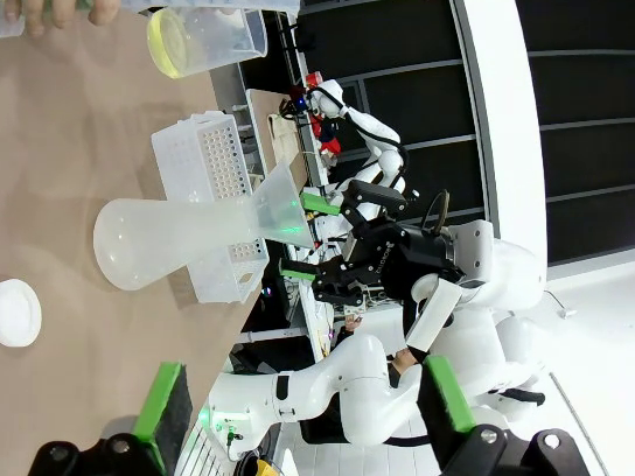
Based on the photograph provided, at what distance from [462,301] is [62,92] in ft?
1.696

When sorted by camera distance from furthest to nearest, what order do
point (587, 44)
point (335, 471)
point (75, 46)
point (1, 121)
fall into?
point (587, 44)
point (335, 471)
point (75, 46)
point (1, 121)

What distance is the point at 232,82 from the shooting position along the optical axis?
4.135 m

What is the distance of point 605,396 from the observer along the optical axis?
8.898 ft

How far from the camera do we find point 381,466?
2.758 m

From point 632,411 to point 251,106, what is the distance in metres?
3.406

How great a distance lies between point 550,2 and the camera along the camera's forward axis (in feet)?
11.772

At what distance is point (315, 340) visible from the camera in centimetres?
209.5

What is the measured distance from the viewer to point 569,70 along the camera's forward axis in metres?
3.811

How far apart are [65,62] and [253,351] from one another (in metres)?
2.354

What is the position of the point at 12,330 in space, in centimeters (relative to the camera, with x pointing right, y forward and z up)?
(-23.4, 26.0, -6.9)

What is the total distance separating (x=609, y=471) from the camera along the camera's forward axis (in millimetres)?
2055

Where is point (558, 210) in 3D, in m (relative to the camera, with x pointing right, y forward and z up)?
(2.810, 4.382, 0.338)

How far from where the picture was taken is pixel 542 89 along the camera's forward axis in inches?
154.37

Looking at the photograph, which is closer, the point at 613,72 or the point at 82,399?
the point at 82,399

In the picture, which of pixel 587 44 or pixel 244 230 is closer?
pixel 244 230

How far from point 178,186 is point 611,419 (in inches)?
134.43
